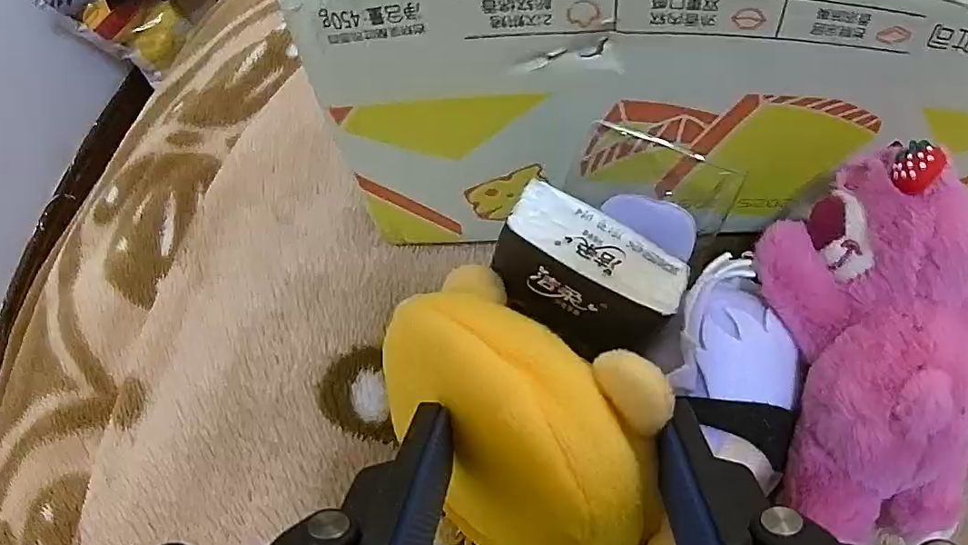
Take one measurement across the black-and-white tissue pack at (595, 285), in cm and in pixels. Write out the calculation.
True size ≈ 4.4 cm
Edges: (501, 230), (665, 326)
Apparent size = sqrt((665 - 501)^2 + (326 - 230)^2) = 190 px
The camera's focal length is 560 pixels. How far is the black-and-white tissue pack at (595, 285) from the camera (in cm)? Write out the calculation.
Distance = focal length * true size / apparent size = 560 * 4.4 / 190 = 13.0 cm
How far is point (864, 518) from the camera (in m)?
0.11
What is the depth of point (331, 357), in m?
0.19
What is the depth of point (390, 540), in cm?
7.2
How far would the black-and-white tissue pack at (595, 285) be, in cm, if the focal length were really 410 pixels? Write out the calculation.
Distance = focal length * true size / apparent size = 410 * 4.4 / 190 = 9.5 cm
